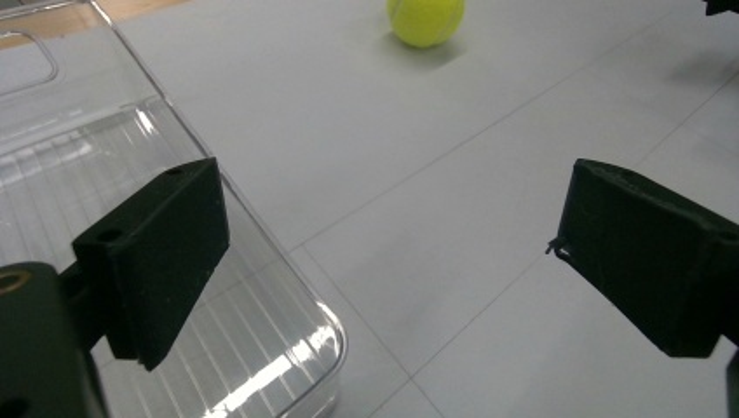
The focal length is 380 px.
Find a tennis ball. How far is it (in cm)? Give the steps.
Location: (424, 20)
Opposite edges: (391, 23), (459, 23)
Size in the image = 459 − 391 = 68 px
Actual size ≈ 5.7 cm
Distance from the camera = focal length × actual size / size in the image = 380 × 5.7 / 68 = 31.9 cm
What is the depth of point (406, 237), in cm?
22.5
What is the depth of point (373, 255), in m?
0.216
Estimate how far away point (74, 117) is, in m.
0.264
